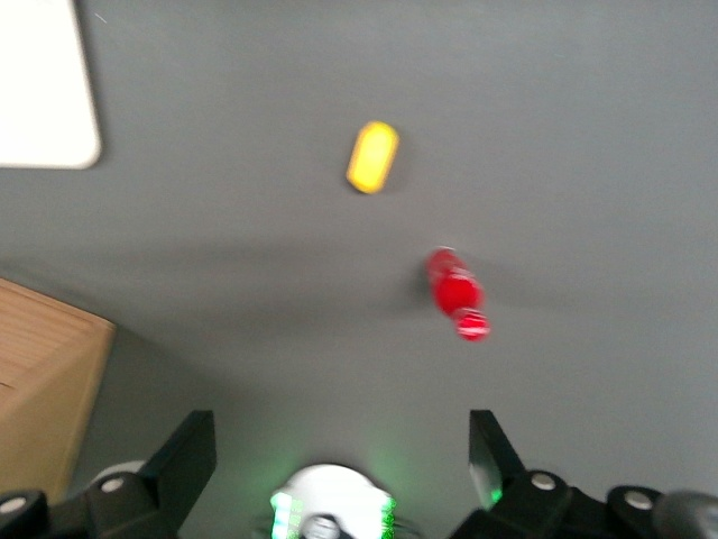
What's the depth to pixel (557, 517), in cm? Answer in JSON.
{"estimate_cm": 8.6}
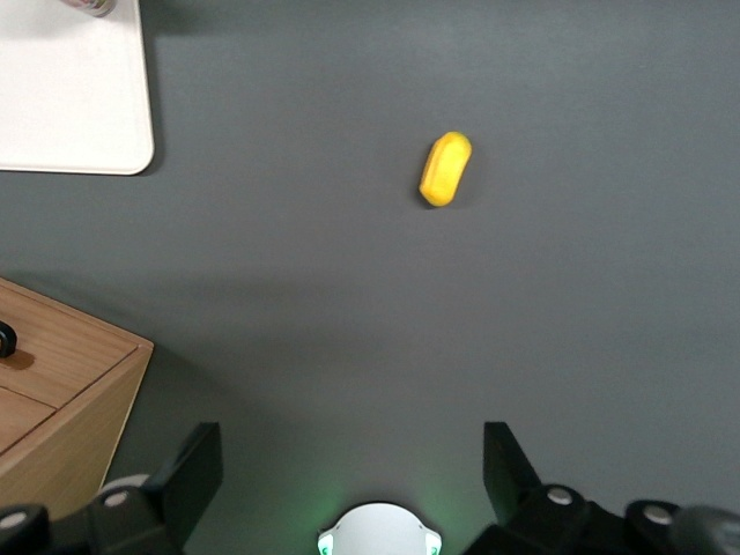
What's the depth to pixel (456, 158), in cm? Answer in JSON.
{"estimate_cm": 48.1}
